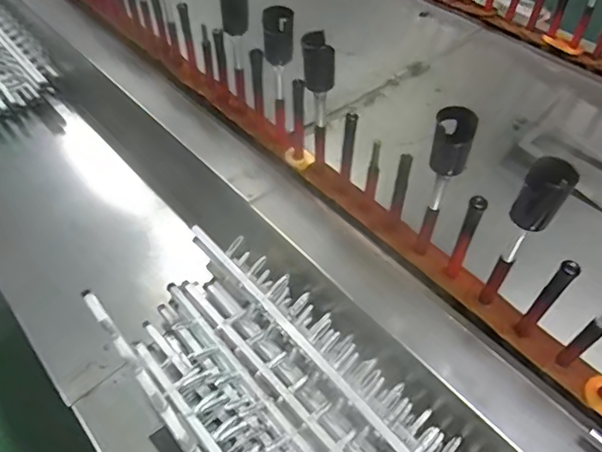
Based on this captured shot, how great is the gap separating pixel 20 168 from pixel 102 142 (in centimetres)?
19.1

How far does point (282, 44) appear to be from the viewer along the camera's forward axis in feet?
2.228

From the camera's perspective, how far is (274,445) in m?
0.625

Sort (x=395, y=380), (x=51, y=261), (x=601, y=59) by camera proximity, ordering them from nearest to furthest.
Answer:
(x=395, y=380) → (x=601, y=59) → (x=51, y=261)

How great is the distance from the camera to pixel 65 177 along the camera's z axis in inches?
46.02

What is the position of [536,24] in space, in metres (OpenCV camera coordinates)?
(0.496, -0.425, 1.043)

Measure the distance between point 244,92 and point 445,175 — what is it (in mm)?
438

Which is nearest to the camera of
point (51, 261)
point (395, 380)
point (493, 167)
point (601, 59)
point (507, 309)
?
point (507, 309)

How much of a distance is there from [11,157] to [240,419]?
0.874 metres

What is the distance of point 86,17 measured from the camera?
1.216 meters

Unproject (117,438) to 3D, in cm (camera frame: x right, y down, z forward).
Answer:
(-27.3, 31.6, 73.7)

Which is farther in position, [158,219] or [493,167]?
[158,219]

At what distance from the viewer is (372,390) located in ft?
2.091

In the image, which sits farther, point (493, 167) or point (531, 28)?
point (531, 28)

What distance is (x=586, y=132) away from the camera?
1.023m

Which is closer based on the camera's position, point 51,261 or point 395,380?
point 395,380

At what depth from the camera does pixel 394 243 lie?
0.697 meters

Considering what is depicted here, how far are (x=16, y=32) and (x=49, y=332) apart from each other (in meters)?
0.785

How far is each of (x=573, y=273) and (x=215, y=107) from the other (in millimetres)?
664

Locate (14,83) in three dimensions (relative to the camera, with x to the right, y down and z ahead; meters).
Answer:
(-0.691, -0.345, 1.194)

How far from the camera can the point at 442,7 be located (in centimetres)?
118.1

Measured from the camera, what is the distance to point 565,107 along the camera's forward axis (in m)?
1.031

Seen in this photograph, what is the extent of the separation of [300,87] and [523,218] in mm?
376
